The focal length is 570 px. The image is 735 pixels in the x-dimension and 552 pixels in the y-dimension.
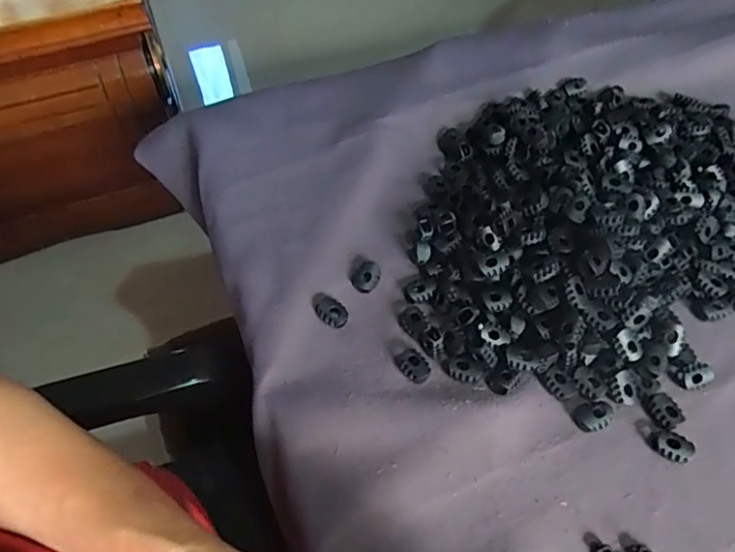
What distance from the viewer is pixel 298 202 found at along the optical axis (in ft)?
1.433

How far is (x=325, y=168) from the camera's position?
45.4cm

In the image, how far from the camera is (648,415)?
1.155 feet

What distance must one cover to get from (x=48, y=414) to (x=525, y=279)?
0.966 ft

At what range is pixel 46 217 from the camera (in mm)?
1040

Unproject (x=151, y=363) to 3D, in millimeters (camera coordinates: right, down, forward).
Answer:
(-152, 62, 398)

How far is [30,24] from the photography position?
72.4 cm

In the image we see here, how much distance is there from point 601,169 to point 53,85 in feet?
2.546

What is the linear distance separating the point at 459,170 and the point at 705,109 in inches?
9.34

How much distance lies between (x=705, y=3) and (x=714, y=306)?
38.8 cm

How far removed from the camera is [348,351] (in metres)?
0.373

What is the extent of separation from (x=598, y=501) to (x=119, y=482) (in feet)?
0.863

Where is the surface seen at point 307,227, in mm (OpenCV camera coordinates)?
(-45, -37, 424)

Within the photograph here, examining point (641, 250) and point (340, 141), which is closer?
point (641, 250)

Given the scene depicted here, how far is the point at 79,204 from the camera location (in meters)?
1.043

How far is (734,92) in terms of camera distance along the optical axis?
518 millimetres

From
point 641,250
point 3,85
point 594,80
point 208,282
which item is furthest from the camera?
point 208,282

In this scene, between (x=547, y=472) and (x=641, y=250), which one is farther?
(x=641, y=250)

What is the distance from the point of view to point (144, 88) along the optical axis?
888 mm

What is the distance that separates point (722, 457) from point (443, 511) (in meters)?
0.174

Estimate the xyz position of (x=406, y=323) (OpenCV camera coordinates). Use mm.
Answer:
(26, 32, 379)

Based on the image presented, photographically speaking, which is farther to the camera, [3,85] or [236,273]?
[3,85]

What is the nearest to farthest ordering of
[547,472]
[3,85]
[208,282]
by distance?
[547,472] → [3,85] → [208,282]
